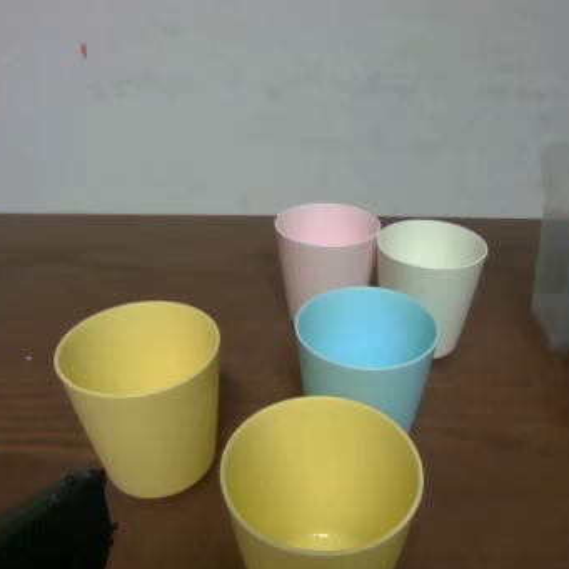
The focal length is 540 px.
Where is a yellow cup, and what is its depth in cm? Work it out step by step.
Position in the image: (137, 364)
Edges: (137, 302), (137, 496)
Size in pixels = 496 − 302 = 194 px
True size ≈ 10.0 cm
Depth = focal length × true size ÷ size in pixels = 540 × 10.0 ÷ 194 = 27.8 cm
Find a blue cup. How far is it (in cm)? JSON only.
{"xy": [366, 331], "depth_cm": 32.2}
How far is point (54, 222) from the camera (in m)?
0.57
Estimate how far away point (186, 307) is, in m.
0.28
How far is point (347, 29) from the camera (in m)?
0.50
